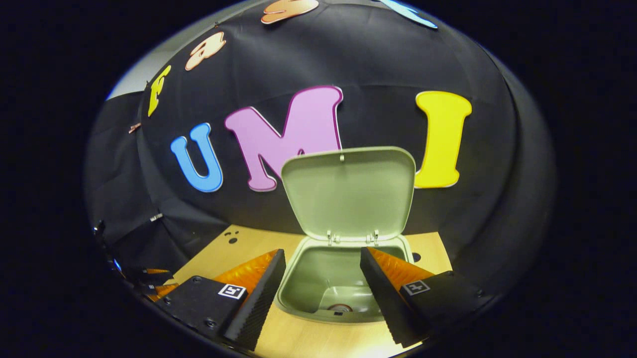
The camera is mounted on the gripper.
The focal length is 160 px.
1. Is the gap between the camera and the bin at pixel (343,278) smaller than 32 inches? Yes or no?
yes
2. I need to know which is nearer the camera, the point at (211,117) or the point at (425,109).
the point at (425,109)
3. Distance from camera: which is greater, the point at (370,145) or the point at (308,208)?
the point at (370,145)
4. For the point at (323,300) and the point at (401,98), whose distance to the camera is larger?
the point at (323,300)
5. Roughly how far is the bin at pixel (343,278) from the point at (401,98) in the actual scene? In inches, please.
20.5 inches
